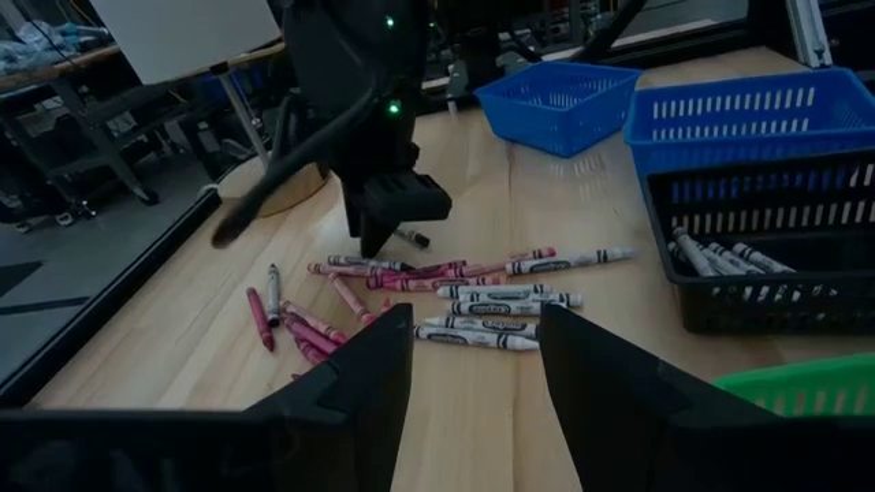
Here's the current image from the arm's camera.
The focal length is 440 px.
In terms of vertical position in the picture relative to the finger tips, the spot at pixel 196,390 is further down.
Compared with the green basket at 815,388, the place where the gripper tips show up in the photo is higher.
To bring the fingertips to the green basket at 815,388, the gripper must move 0.128 m right, 0.048 m down and 0.039 m forward.
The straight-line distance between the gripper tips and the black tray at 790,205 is 0.279 m.
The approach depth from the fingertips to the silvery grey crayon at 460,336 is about 0.153 m.
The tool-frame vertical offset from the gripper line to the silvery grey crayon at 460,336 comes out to 0.095 m down.
